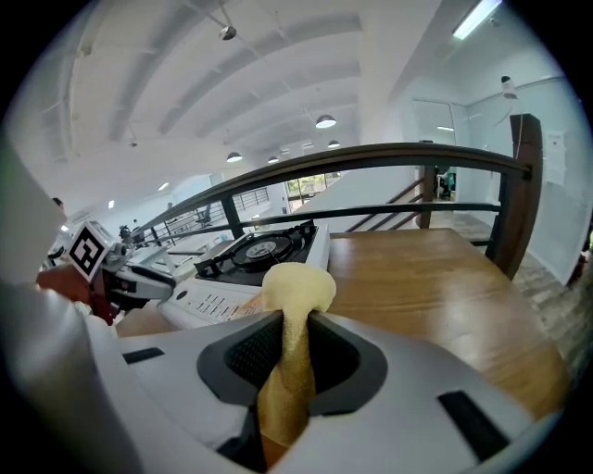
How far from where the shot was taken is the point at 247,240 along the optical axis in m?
0.337

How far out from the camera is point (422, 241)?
31.9 cm

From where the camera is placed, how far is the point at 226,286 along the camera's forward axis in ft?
0.642

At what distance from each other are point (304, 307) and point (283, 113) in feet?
19.259

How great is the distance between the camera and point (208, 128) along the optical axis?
344.5 centimetres

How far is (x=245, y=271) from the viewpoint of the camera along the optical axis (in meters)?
0.233

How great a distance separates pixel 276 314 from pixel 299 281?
0.032 metres

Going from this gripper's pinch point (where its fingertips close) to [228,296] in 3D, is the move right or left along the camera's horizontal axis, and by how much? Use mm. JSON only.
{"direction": "left", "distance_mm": 85}

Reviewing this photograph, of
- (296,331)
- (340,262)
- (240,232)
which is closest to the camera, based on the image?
(296,331)

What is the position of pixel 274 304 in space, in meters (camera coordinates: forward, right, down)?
(0.108, -0.017, 0.052)

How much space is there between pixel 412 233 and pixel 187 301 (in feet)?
1.930

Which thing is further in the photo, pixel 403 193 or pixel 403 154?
pixel 403 193

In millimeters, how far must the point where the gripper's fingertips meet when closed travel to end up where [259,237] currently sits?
260

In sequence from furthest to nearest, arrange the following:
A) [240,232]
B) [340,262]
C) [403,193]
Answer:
[403,193], [240,232], [340,262]

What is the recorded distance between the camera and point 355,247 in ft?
1.240

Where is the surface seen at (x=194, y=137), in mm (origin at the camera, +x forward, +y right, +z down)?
(3516, -3501, -3588)

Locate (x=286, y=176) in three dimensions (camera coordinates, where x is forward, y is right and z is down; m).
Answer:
(0.522, -0.034, -0.257)

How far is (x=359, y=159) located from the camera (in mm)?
413

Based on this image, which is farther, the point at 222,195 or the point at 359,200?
the point at 359,200

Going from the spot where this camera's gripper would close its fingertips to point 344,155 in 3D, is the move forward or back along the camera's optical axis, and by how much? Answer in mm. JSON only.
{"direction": "forward", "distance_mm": 314}

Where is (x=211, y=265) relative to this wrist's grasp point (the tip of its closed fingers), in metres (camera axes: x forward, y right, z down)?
(0.148, -0.162, -0.004)

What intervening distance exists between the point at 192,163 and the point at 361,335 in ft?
19.036

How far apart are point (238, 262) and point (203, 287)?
0.077 m

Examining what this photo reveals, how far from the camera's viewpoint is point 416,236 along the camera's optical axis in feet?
1.147

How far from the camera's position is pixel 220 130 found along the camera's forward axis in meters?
3.800

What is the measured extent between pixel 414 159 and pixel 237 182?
2.338 ft

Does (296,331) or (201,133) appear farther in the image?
(201,133)
